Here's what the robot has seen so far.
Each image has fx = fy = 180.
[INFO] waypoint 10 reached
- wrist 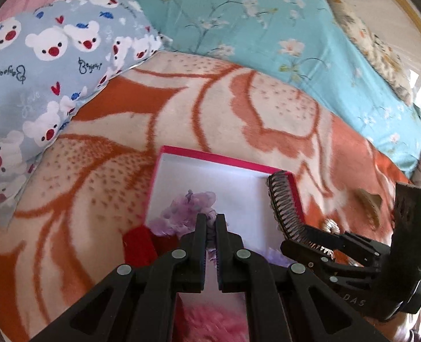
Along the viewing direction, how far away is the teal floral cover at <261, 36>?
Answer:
33.3 centimetres
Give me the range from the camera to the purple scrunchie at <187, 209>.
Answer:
13.7 centimetres
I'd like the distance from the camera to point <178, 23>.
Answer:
34.2 centimetres
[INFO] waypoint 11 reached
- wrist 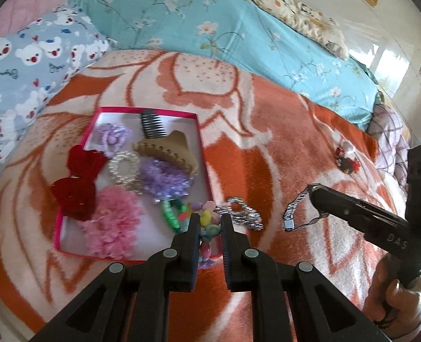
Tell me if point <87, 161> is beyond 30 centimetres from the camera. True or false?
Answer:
false
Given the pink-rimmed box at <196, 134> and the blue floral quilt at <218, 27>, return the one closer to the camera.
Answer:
the pink-rimmed box
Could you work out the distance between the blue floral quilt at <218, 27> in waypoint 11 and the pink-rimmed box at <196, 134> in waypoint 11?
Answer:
38.4 centimetres
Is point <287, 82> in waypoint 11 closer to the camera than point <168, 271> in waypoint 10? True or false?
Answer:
false
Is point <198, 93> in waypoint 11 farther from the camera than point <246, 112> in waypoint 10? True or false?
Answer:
true
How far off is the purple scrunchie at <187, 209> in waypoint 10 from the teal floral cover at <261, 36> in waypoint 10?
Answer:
43.6 centimetres
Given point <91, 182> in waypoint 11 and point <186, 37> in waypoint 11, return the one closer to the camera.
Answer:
point <91, 182> in waypoint 11
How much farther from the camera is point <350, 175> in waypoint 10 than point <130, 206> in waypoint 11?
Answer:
16.9 centimetres
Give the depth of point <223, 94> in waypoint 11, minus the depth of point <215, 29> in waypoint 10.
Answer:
13.7 centimetres
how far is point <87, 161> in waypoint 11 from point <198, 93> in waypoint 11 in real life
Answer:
33.5 centimetres
